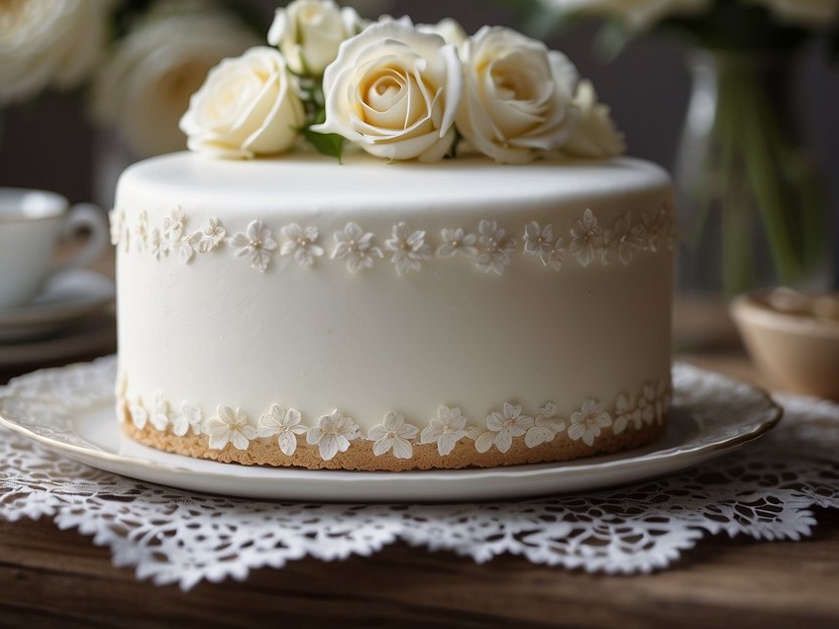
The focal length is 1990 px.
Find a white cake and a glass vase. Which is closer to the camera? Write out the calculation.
White cake: at (390, 311), depth ≈ 72.7 cm
Glass vase: at (746, 180), depth ≈ 106.4 cm
Depths: 72.7 < 106.4
Closer: white cake
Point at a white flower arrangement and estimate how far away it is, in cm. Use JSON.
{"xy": [396, 96], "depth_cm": 75.4}
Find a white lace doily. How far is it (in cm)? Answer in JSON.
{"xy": [342, 532], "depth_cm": 69.1}
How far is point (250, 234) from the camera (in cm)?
73.1
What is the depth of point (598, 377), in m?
0.75
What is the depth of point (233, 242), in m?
0.73
